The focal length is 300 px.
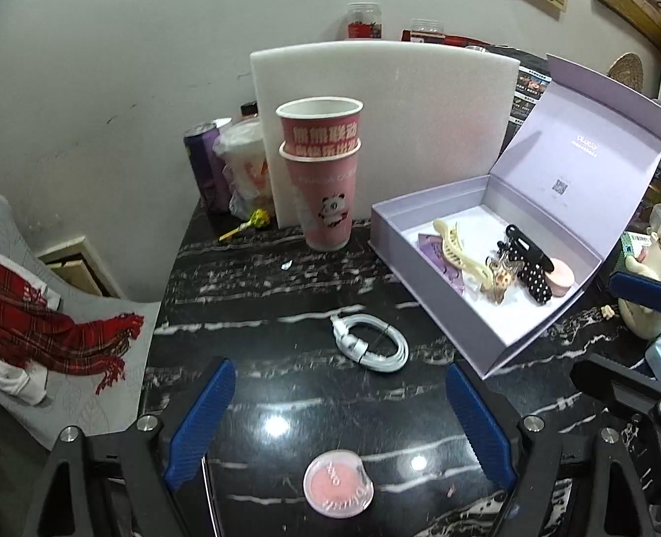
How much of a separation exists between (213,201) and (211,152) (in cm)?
8.5

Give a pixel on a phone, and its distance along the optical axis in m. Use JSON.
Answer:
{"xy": [211, 511], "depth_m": 0.169}

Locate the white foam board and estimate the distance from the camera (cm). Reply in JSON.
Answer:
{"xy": [388, 107], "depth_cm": 32.3}

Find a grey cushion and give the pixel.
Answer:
(9,240)

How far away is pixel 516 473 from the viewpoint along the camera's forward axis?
52 millimetres

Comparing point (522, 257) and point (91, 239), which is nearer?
point (522, 257)

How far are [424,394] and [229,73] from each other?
1.948ft

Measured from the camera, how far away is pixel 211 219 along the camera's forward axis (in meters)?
0.460

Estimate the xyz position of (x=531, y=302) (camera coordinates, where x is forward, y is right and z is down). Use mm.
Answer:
(298, 237, 39)

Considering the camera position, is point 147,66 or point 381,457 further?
point 147,66

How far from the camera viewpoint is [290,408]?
0.242 metres

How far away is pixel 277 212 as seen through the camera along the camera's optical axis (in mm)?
409

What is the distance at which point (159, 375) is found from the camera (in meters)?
0.266

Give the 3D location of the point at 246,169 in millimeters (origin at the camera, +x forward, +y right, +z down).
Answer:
(391, -116, -137)

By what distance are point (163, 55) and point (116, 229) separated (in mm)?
457

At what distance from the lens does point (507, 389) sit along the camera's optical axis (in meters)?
0.234

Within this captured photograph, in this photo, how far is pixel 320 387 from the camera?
256mm

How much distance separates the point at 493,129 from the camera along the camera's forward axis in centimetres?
35.5

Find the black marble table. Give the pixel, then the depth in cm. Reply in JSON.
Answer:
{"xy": [289, 289], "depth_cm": 34.3}

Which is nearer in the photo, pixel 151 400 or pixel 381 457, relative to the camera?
pixel 381 457

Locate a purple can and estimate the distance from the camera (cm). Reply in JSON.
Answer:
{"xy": [206, 166], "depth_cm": 40.3}

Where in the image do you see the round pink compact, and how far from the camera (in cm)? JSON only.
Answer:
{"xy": [338, 484], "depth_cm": 18.6}

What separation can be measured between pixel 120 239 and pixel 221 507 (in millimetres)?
740
